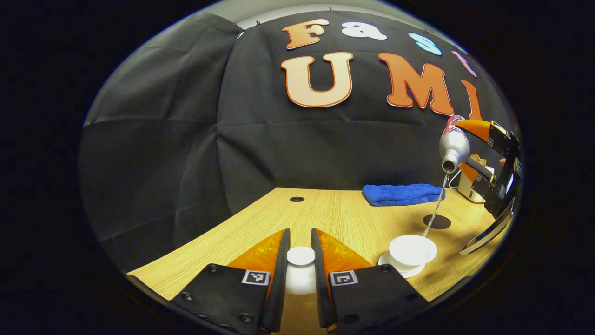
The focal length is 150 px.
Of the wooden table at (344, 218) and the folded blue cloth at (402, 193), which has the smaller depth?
wooden table
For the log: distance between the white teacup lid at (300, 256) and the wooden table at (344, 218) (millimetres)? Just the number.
349
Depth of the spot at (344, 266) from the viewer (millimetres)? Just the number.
73
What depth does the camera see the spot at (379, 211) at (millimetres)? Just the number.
424
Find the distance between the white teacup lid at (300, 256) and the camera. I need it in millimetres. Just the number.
90
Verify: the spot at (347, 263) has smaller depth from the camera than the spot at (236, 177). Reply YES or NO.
YES
